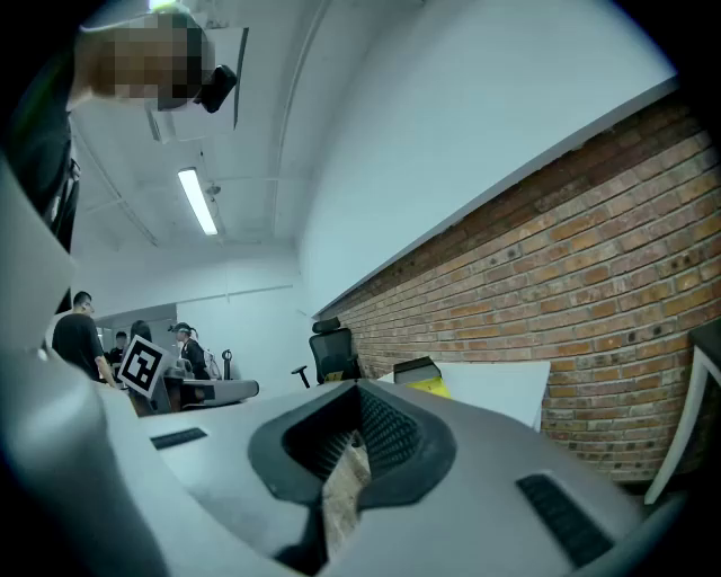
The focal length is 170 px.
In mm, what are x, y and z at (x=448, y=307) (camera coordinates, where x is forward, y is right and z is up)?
(847, 472, -63)

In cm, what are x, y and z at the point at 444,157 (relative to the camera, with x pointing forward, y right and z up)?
(56.4, 35.8, 58.7)

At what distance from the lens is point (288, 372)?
2726 millimetres

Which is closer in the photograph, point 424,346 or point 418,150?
point 418,150

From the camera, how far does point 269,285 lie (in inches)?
117.20

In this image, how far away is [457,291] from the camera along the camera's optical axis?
787 mm

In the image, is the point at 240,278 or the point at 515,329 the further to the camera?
the point at 240,278

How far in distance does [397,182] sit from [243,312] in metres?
3.046

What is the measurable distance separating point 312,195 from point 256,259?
179.4cm

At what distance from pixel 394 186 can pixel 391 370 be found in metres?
1.355

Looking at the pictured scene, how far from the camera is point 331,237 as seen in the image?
1.689 m

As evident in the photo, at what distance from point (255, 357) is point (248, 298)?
3.476 feet

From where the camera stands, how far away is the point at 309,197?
2.179m

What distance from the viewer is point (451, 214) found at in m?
0.617

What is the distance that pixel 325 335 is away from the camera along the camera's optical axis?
6.434 feet

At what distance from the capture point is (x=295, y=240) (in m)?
3.309

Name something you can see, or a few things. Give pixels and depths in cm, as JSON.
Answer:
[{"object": "box", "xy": [415, 370], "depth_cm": 76.8}]
